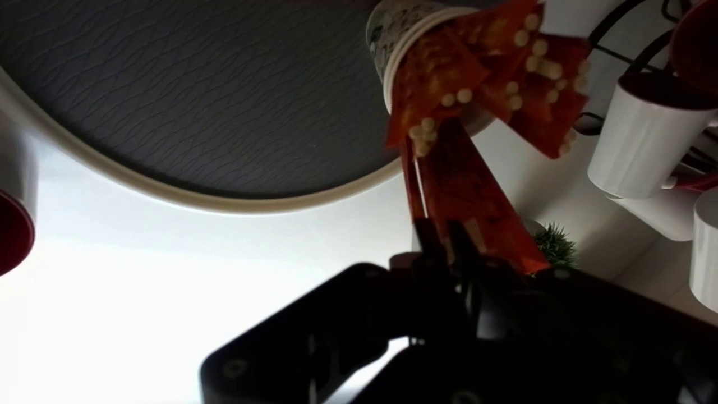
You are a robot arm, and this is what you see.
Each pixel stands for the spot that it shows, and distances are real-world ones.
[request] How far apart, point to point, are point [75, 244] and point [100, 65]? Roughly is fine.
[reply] They're about 7 inches apart.
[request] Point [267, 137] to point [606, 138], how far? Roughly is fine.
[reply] I'd say 14 inches.
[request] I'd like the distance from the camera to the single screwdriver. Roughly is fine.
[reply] This photo doesn't show any single screwdriver.
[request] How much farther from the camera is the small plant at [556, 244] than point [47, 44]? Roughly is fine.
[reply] 13 inches, approximately.
